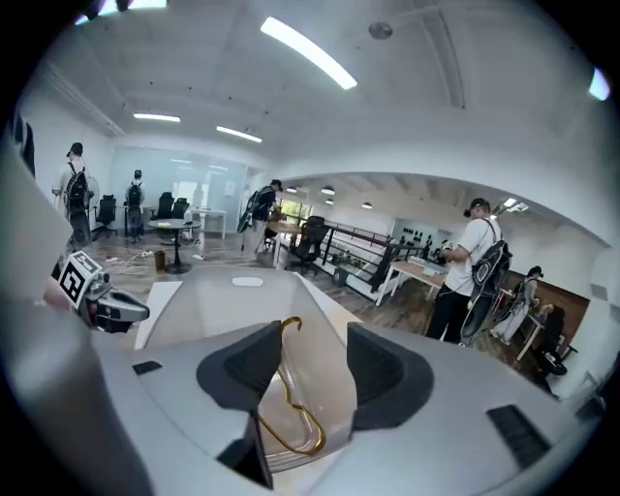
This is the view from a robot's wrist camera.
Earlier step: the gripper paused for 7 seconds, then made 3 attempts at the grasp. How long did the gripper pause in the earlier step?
The gripper paused for 7 seconds.
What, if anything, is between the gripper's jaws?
A thin, curved gold-coloured object
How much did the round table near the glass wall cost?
I can't tell the price of the table from the photo.
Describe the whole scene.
A wide fisheye view shows a bright indoor room with white walls, long ceiling lights and a wood-look floor. Several people wearing caps and backpacks stand around the room, some near tables. There are dark office chairs and a railing, and the gripper's dark jaws are in the foreground.
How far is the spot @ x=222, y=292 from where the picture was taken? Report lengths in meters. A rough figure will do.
The camera is 0.3 m from the spot @ x=222, y=292.
